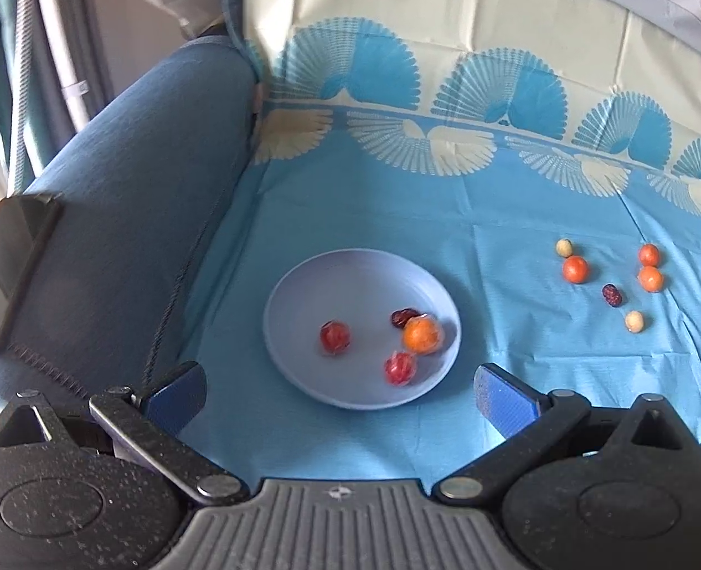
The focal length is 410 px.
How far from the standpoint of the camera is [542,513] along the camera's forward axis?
0.05 m

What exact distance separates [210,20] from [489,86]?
52.8cm

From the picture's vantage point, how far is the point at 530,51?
0.59m

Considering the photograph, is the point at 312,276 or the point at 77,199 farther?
the point at 312,276

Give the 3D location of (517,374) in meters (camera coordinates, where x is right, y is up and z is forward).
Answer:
(0.171, -0.092, 0.392)

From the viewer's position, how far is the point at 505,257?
1.665 ft

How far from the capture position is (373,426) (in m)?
0.36

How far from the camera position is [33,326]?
227 millimetres

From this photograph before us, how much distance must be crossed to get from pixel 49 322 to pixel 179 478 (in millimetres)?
255

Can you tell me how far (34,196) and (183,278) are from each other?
180 mm

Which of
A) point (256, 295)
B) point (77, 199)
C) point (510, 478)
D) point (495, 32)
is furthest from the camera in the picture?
point (495, 32)

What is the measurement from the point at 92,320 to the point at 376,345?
26.3 cm

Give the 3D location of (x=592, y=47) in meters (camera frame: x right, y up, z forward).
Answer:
(0.453, 0.432, 0.572)

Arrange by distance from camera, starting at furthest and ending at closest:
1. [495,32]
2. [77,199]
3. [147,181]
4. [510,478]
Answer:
[495,32], [147,181], [77,199], [510,478]

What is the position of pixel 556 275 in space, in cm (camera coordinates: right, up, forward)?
(27.0, 1.0, 49.2)

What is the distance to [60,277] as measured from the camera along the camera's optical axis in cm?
26.0

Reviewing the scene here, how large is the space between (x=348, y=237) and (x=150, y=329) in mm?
269

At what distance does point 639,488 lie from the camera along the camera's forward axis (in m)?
0.05

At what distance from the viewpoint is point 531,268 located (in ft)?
1.63

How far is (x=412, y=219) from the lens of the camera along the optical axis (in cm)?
54.9

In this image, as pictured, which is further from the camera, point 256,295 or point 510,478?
point 256,295

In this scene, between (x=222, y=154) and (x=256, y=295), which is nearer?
(x=256, y=295)

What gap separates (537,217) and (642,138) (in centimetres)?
40.3
